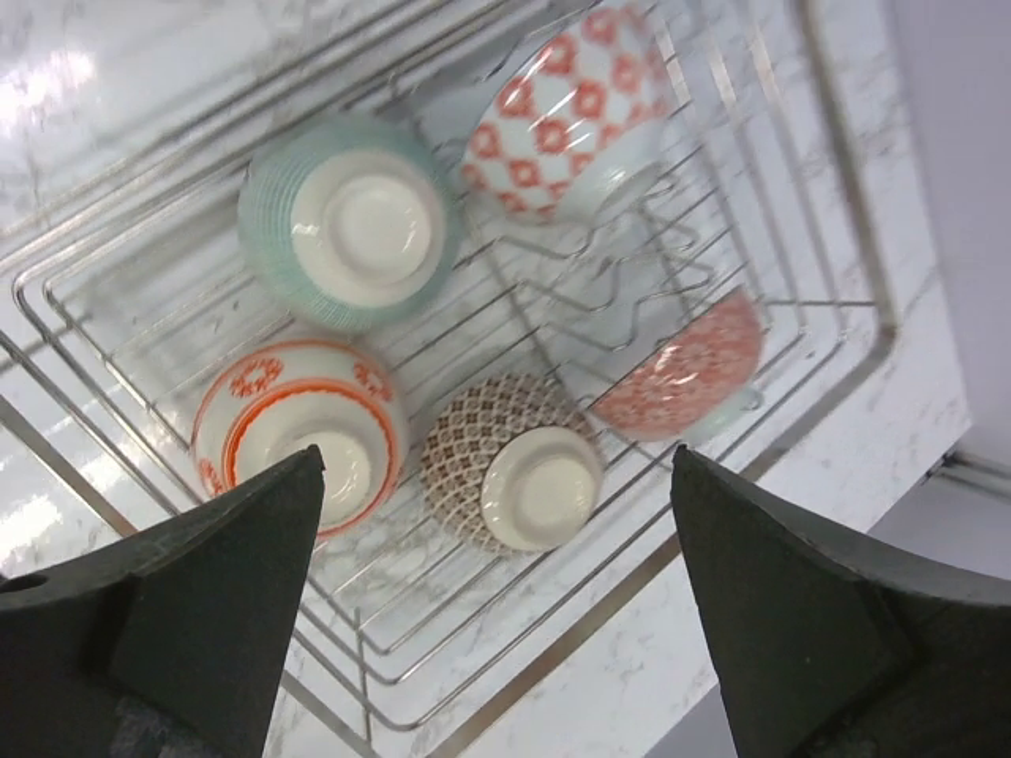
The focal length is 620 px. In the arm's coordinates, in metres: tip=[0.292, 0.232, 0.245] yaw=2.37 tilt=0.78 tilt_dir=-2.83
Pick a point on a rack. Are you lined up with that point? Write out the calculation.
Rack: pixel (135, 296)
Where the gripper would land if lowered vertically: (345, 357)
Offset right in the image ≈ -0.096 m
Offset up in the image ≈ 0.031 m
Image right, in the arm's axes = (cos(yaw), sin(yaw)) = (cos(2.37), sin(2.37)) = (-0.717, 0.697)
Image up, in the arm's axes = (-sin(yaw), cos(yaw)) = (-0.697, -0.717)
Move = offset right × image right + offset up × image up = -0.096 × (-0.717, 0.697) + 0.031 × (-0.697, -0.717) = (0.047, -0.089) m
New position = tip + move = (0.292, 0.232) + (0.047, -0.089) = (0.339, 0.143) m
Length of the move = √(0.047² + (-0.089)²) = 0.101 m
Lined up (within 0.02 m)? 0.101 ≥ 0.02, so no
